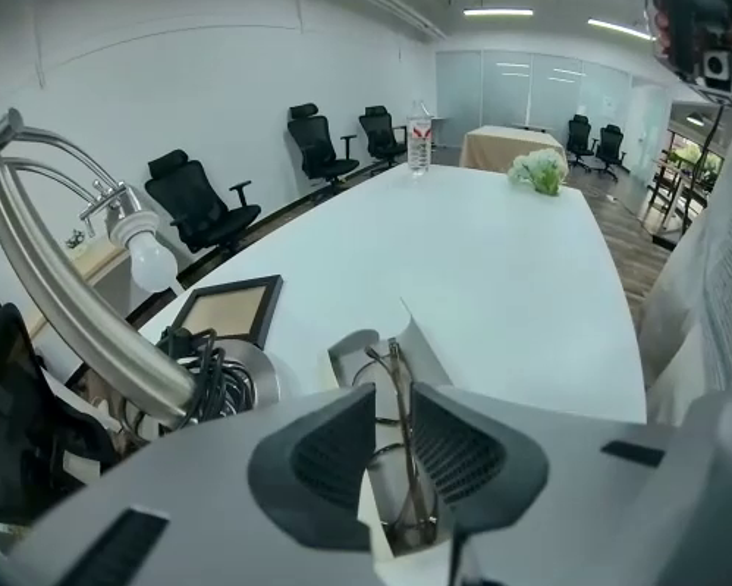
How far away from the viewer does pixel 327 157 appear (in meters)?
2.385

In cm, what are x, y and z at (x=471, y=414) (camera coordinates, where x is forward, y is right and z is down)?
(7.1, 3.8, 4.6)

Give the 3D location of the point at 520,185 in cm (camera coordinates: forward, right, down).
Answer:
(48.2, 42.9, -29.7)

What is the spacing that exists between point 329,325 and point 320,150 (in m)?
2.712

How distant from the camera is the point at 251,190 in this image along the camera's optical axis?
2.112m

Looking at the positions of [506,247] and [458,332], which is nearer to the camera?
[458,332]

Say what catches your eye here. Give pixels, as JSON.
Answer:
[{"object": "glasses case", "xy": [361, 357]}]

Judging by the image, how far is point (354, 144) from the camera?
9.638 ft

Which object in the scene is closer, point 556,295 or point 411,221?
point 556,295

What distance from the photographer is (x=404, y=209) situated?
43.7 cm

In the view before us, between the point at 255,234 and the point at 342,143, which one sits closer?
the point at 255,234

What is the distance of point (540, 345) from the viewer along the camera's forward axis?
0.174 metres

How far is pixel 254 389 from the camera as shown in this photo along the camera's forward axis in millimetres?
171

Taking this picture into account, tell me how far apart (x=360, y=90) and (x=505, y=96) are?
296.9cm

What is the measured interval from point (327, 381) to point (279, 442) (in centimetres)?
13.6

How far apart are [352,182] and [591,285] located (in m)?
3.370

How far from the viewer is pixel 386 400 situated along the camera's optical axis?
0.172m

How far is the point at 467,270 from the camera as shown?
0.270 m
